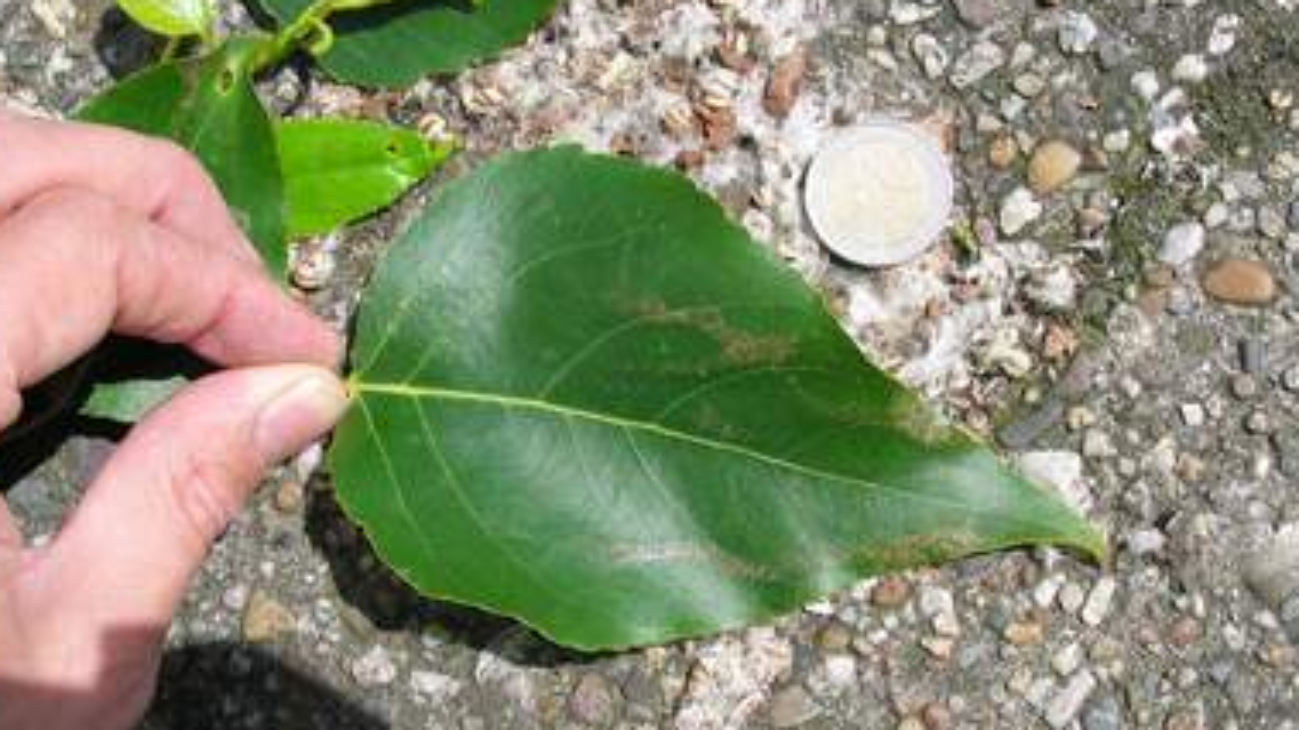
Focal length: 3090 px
Prompt: open gripper how much for the green leaf seen at (x=642, y=416)? (in centimeters)
Response: 7.6

Prompt: the silver coin seen at (x=879, y=193) how wide
(in centimeters)
Response: 2.6

Prompt: Where along the depth axis is the silver coin seen at (x=879, y=193), counting from the camera? (in centimeters)
Response: 54.6

Prompt: Longest visible extent of the green leaf seen at (x=642, y=416)? (in centimeters)
Response: 12.6

Prompt: Looking at this photo, what's the depth of the green leaf seen at (x=642, y=416)? (in centimeters)
Response: 50.7

